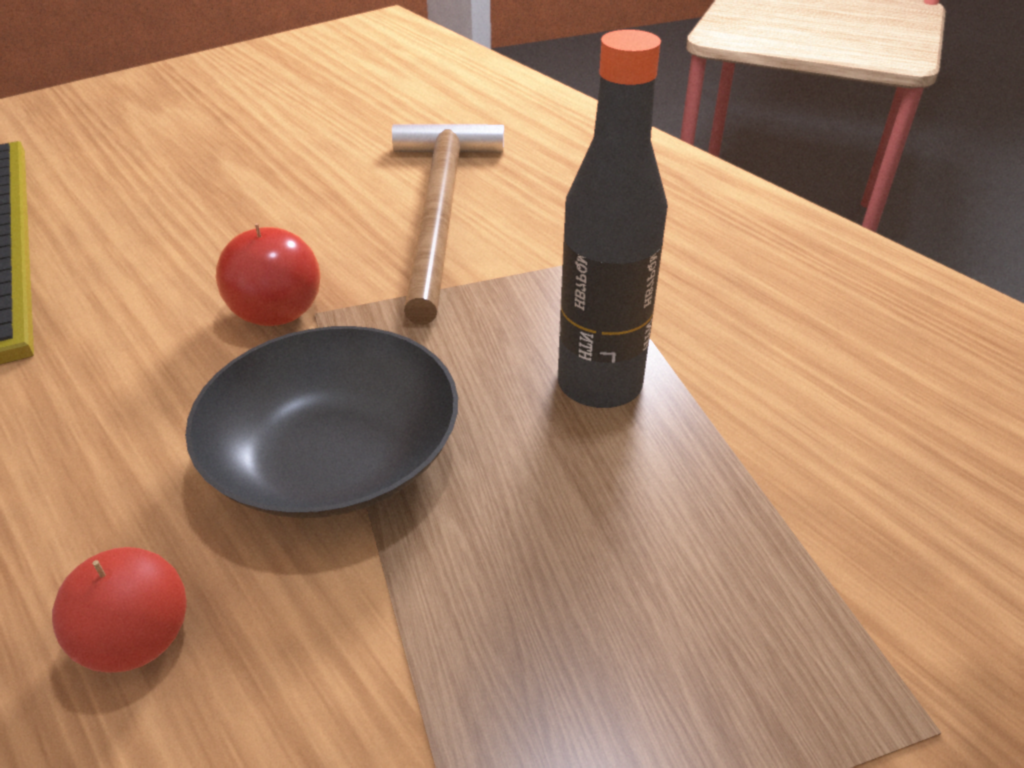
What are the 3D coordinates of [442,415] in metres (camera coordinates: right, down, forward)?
(-0.043, 0.020, 0.516)

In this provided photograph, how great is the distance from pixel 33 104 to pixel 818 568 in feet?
3.11

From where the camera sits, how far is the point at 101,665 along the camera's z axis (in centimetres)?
39.0

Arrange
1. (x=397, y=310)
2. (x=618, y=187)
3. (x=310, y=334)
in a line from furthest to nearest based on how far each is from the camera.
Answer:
(x=397, y=310) > (x=310, y=334) > (x=618, y=187)

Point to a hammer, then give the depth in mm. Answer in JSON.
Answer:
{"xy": [438, 202], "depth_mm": 711}

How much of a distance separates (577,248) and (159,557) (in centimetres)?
28.1

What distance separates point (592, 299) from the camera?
0.50 metres

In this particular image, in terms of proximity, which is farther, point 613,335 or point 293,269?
point 293,269

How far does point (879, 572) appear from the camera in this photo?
45.9cm

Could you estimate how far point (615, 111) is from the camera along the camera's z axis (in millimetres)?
436

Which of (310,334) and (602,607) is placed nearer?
(602,607)

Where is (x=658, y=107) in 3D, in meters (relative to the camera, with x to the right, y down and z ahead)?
(0.426, -0.803, 2.409)

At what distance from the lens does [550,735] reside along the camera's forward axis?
38.9 centimetres

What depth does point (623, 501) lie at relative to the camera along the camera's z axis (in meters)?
0.50

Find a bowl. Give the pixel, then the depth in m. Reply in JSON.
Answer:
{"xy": [322, 421], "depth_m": 0.542}

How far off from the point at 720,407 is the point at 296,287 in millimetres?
308

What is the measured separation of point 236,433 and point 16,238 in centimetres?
33.6

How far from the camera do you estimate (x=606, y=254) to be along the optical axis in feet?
1.56

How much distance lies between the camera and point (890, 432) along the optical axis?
540mm
